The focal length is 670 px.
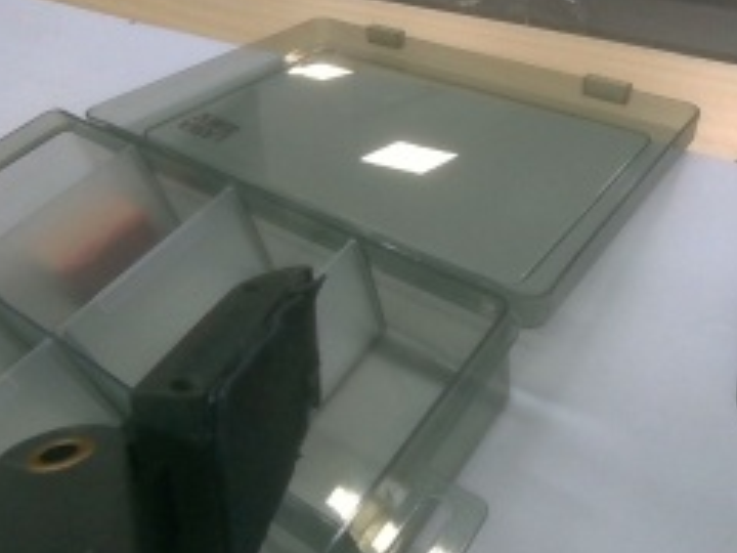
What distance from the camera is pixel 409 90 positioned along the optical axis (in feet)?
0.98

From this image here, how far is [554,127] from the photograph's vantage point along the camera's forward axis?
0.861 ft

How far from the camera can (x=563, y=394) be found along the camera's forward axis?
0.611 ft

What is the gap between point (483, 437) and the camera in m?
0.18

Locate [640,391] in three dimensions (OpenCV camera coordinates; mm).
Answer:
(77, 33, 181)

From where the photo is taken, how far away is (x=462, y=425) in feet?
0.51

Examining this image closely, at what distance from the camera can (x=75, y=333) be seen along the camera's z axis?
0.608 ft

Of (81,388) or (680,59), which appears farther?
(680,59)

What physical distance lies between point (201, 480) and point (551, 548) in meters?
0.12

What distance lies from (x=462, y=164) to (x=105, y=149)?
0.13 m

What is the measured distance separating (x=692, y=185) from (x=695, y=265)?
39 mm

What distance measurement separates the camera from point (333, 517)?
177 mm

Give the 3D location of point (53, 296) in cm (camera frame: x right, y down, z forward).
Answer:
(-9.8, 0.6, 22.9)

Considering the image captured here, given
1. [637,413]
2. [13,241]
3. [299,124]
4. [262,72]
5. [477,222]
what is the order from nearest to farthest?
[637,413] → [13,241] → [477,222] → [299,124] → [262,72]

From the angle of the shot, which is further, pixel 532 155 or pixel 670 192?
pixel 532 155

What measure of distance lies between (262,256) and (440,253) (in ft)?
0.19

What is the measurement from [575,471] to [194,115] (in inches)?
8.70

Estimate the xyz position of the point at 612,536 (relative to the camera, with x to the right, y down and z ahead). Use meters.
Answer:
(0.060, 0.064, 0.158)

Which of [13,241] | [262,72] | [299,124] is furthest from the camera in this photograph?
[262,72]

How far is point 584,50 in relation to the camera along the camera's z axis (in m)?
0.34

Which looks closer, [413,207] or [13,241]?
[13,241]

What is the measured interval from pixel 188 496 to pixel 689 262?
7.27 inches

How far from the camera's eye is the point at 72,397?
19.0cm
